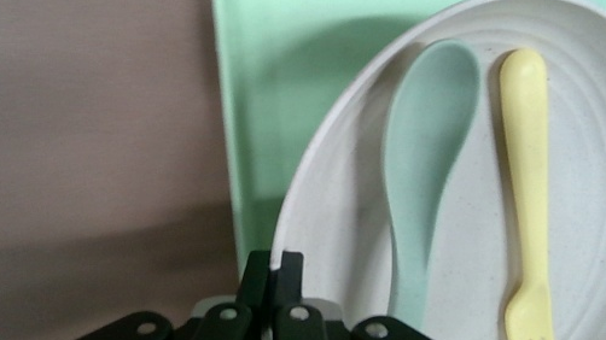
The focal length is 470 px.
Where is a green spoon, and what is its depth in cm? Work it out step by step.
Pixel: (433, 106)
Edges: (392, 270), (450, 39)
Size in pixels = √((450 - 392)² + (270 - 39)²) = 238 px
Actual size ≈ 9.4 cm
Distance from the camera = focal length · actual size / size in pixels = 470 · 9.4 / 238 = 18.6 cm
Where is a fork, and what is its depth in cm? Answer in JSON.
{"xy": [524, 72], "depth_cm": 19.1}
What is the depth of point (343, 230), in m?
0.186
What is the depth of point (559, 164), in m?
0.215
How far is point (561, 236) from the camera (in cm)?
22.2
